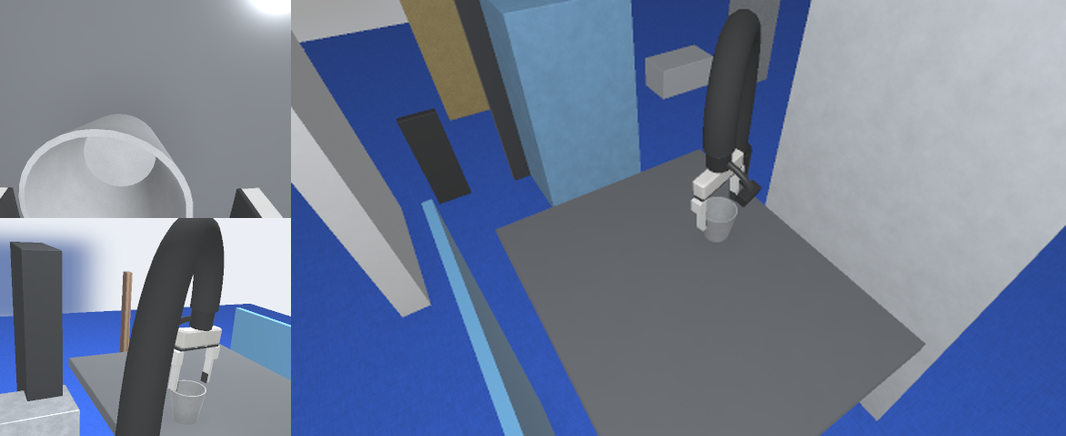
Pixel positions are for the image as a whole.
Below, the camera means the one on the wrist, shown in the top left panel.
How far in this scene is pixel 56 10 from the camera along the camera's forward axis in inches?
6.18

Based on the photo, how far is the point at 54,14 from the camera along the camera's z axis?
0.158 metres

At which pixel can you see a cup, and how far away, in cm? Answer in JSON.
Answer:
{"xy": [106, 197], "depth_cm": 16.7}

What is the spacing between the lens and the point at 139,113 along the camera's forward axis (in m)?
0.172

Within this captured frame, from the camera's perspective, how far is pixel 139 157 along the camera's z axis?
0.175m

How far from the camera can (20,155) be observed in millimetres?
181

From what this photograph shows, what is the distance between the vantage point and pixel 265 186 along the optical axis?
0.183 metres
